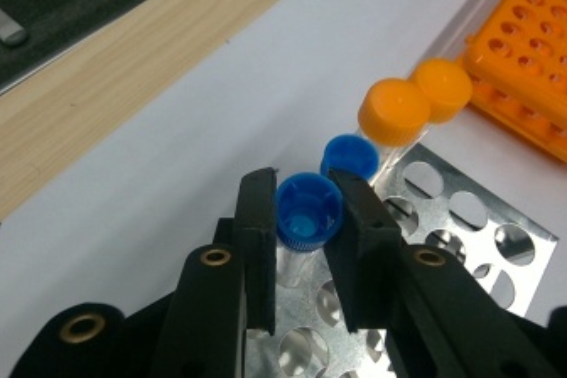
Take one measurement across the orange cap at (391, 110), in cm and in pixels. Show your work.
True span: about 2.0 cm
Edges: (366, 93), (419, 130)
Apparent span = sqrt((419 - 366)^2 + (130 - 93)^2) = 65 px
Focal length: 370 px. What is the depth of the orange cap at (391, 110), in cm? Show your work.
Distance = focal length * true span / apparent span = 370 * 2.0 / 65 = 11.4 cm
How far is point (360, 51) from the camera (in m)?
0.297
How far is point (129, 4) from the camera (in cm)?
120.7
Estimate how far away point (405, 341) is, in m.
0.066
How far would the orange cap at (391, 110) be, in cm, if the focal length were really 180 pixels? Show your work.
Distance = focal length * true span / apparent span = 180 * 2.0 / 65 = 5.5 cm
